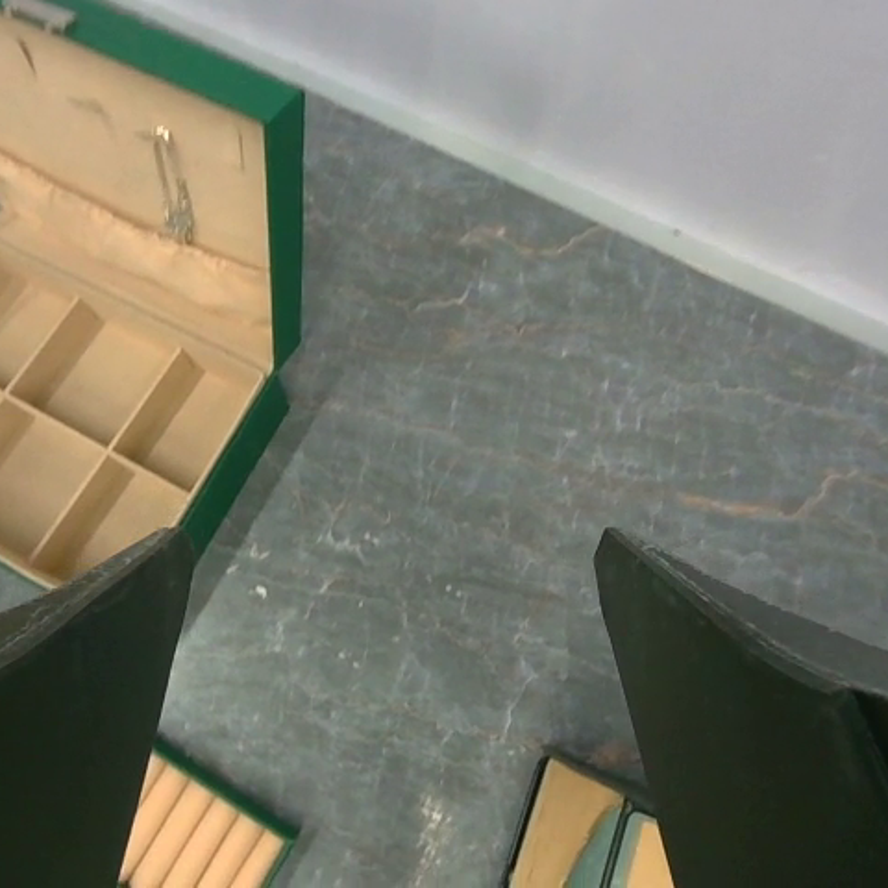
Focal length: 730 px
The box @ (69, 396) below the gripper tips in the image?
No
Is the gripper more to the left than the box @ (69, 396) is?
No
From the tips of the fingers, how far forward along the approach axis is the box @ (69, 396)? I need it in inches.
10.3 inches
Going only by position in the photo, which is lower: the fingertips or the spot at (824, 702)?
The spot at (824, 702)
